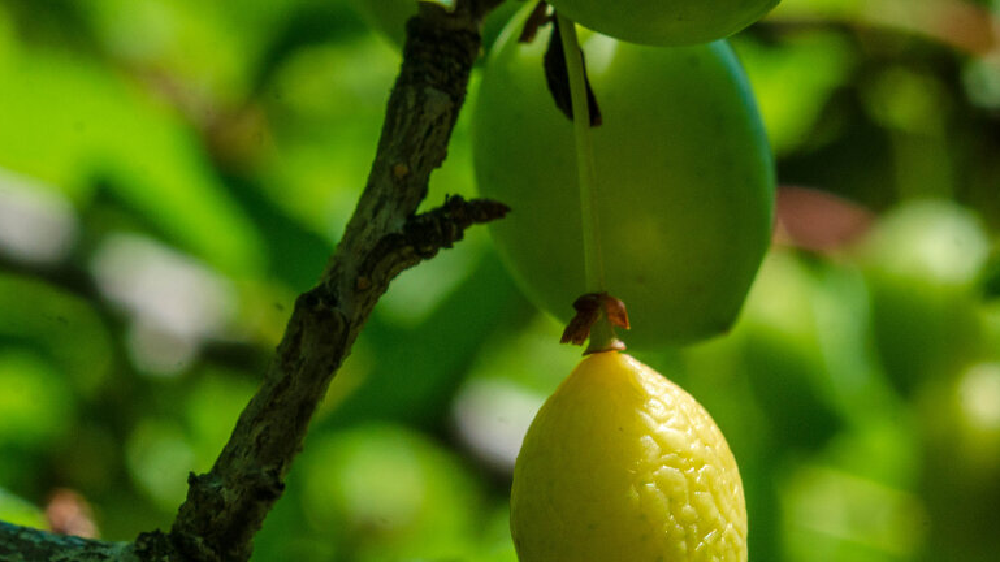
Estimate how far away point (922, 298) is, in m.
0.547
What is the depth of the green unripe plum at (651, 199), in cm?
31.4
